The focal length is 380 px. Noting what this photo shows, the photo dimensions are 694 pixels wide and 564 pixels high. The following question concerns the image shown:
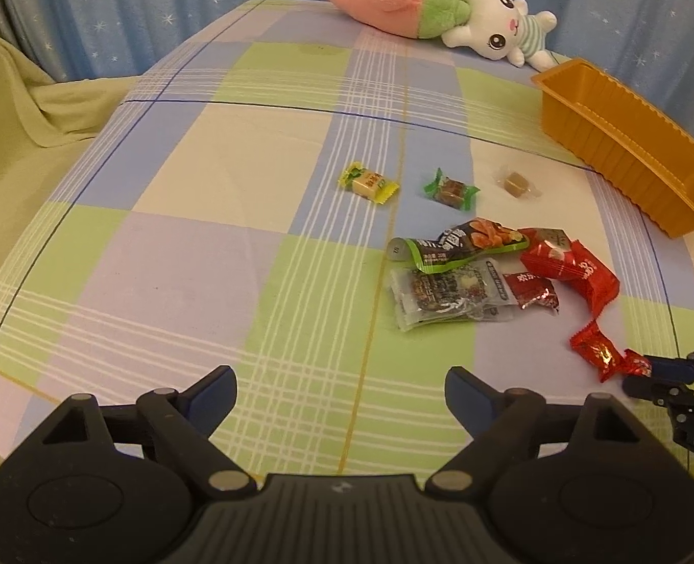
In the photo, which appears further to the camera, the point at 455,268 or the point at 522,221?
the point at 522,221

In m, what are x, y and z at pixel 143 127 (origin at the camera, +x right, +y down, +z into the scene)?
(-0.229, -0.174, 0.363)

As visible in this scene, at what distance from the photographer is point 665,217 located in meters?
0.31

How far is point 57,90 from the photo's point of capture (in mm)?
800

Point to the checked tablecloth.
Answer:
(208, 282)

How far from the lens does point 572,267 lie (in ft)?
0.82

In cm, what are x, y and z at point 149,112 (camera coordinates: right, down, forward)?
(-23.4, -20.2, 37.9)

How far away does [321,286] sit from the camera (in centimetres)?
26.9

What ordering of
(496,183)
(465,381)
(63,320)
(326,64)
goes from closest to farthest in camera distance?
(465,381)
(63,320)
(496,183)
(326,64)

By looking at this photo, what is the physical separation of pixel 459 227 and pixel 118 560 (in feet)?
0.88

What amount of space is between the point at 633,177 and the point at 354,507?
1.438 feet

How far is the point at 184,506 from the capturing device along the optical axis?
0.05m

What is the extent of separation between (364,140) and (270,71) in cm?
18.7

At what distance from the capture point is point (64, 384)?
0.21 metres

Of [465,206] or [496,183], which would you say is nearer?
[465,206]

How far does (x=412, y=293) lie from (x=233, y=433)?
14.4 cm

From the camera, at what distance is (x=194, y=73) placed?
0.42m

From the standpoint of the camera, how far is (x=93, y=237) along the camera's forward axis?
28.1 centimetres
